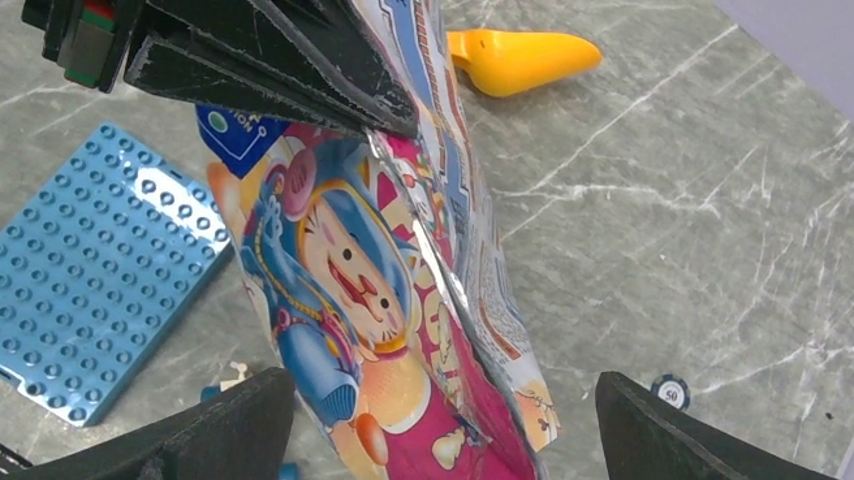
the blue baseplate size along longest axis = 18.7 centimetres
true width of the blue baseplate = 13.3 centimetres
the blue baseplate compared to the yellow scoop, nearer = the blue baseplate
